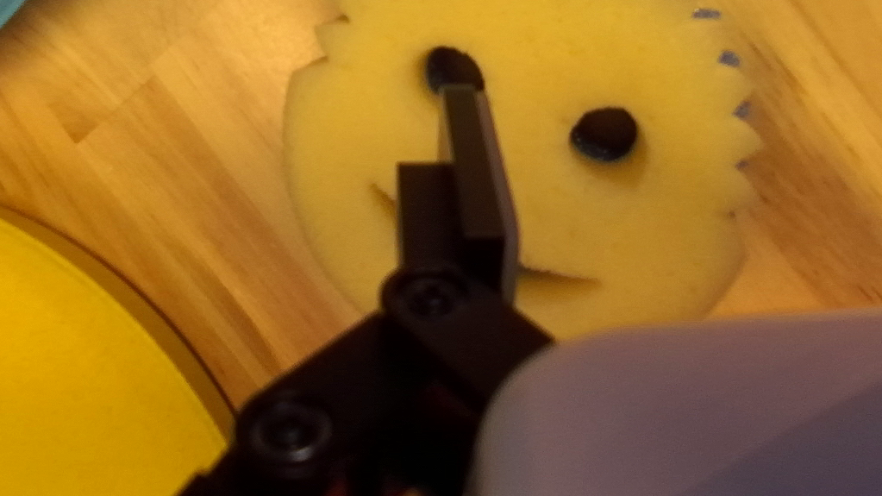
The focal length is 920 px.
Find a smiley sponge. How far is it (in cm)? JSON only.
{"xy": [509, 7], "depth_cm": 19.2}
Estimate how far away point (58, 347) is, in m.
0.284
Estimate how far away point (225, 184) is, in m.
0.258
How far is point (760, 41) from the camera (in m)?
0.210
